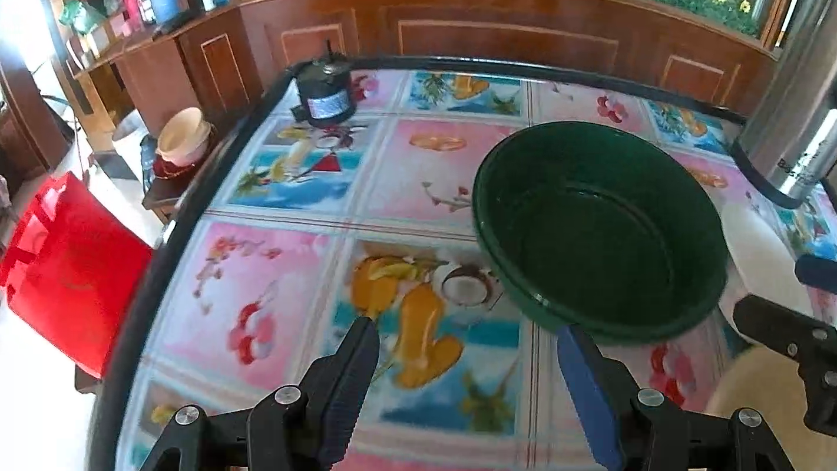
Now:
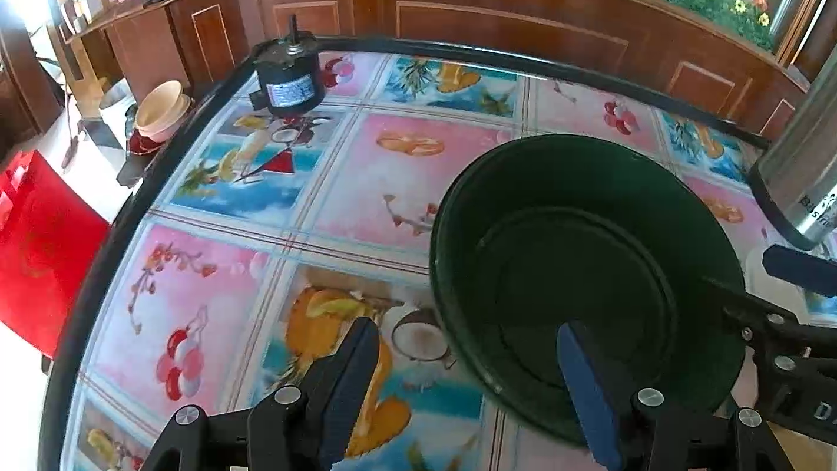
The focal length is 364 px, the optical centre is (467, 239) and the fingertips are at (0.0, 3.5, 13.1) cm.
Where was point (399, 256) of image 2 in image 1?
[440, 228]
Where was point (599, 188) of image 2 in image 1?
[596, 163]
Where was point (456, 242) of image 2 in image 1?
[486, 215]
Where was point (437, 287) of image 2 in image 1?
[474, 249]
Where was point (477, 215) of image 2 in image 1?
[501, 193]
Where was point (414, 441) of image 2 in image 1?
[467, 369]
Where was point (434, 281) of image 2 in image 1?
[471, 244]
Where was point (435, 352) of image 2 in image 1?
[477, 298]
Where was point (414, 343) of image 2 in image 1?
[460, 292]
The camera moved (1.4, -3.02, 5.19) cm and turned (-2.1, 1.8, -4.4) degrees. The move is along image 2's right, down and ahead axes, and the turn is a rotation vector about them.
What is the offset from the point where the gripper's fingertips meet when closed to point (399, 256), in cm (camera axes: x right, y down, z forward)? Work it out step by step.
Match in image 1: (440, 228)
Lens distortion: small
Corrected for the turn = (440, 228) rotated by (2.1, -1.8, 4.4) degrees = (430, 212)
Parallax in y = 212 - 256 = -44 px
Pixels from centre = 212 - 239 = -27 px
Depth = (focal length · move down - pixels from centre · move ahead) / parallax = (364 · (-3.02) - (-27) · 5.19) / (-44) = (-1099.28 - (-140.13)) / (-44) = -959.15 / (-44) = 21.8 cm
Right of the camera = (x - centre x) · depth / focal length = (399 - 467) · 21.8 / 364 = -4.1 cm
Down from the camera = (y - centre y) · depth / focal length = (256 - 239) · 21.8 / 364 = 1.0 cm
Offset = (right, down, depth) - fingertips = (-4.1, 1.0, 21.8) - (0.0, 3.5, 13.1) = (-4.1, -2.5, 8.7) cm
Between the fingers? no
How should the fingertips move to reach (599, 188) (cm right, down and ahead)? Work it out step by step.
Match in image 1: (596, 163)
Lens distortion: too large to triangulate
Depth ≈ 22.0 cm
Right of the camera ≈ 8.5 cm
Down from the camera ≈ -3.2 cm
Offset = (right, down, depth) - fingertips = (8.5, -3.2, 22.0) - (0.0, 3.5, 13.1) = (8.5, -6.7, 8.9) cm
Between the fingers? no
